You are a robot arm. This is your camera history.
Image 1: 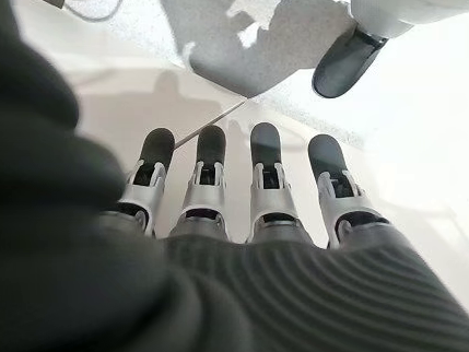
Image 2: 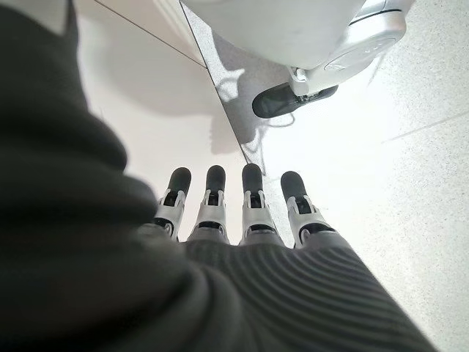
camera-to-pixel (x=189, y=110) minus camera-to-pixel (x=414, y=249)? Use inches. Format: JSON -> {"estimate_in": -6.2}
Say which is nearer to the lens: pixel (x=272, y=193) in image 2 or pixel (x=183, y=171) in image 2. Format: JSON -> {"estimate": "pixel (x=183, y=171) in image 2"}
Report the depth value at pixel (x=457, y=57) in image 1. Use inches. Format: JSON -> {"estimate_in": 19.8}
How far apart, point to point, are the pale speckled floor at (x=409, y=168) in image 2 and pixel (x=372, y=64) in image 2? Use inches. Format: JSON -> {"estimate_in": 9.0}
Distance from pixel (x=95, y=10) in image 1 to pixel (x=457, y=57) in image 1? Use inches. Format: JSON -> {"estimate_in": 23.8}
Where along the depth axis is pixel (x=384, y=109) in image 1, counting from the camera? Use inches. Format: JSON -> {"estimate_in": 21.1}
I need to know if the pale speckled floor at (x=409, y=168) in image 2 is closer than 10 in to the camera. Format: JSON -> {"estimate": false}
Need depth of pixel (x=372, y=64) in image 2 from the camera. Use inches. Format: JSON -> {"estimate_in": 17.3}
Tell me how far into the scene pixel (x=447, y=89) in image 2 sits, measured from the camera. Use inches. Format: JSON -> {"estimate_in": 16.1}
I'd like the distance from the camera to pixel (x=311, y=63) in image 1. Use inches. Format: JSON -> {"estimate_in": 21.0}
